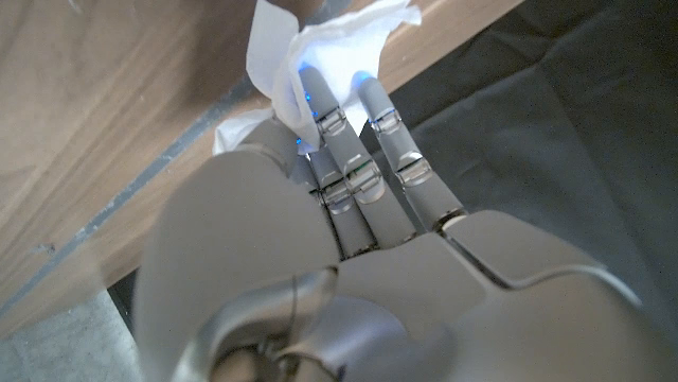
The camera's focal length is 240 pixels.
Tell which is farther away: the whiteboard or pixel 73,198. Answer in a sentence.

I don't see the whiteboard anywhere in the frame.

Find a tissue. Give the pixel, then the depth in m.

317,48, 0.112m

